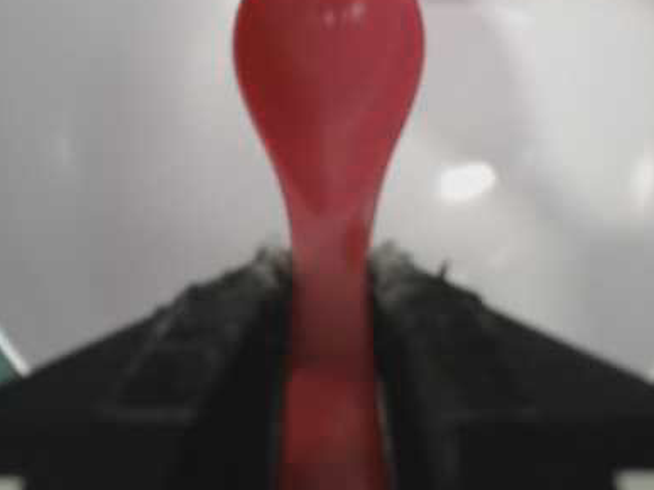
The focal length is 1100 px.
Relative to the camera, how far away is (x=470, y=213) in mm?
258

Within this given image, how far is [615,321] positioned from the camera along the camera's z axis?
222 millimetres

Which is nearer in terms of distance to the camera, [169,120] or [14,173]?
[14,173]

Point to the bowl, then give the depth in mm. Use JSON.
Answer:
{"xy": [58, 119], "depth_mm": 240}

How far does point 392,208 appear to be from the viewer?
263 mm

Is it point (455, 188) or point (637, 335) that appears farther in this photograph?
point (455, 188)

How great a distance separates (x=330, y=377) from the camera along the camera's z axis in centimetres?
15.2

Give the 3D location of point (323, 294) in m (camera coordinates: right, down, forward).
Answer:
(0.000, 0.007, 0.160)

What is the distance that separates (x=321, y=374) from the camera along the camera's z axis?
0.501 ft

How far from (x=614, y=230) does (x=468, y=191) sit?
4.0 cm

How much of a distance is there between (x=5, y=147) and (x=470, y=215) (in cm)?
10.6

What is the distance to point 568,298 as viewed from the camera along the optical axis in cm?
23.4

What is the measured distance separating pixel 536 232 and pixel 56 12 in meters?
0.115

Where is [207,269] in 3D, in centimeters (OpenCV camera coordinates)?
(-2.8, 0.6, 25.3)

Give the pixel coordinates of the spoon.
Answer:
(327, 119)

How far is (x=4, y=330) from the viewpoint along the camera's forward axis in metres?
0.217

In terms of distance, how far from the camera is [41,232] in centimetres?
23.2

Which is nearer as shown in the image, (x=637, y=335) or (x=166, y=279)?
(x=637, y=335)

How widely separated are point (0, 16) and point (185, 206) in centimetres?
6.0
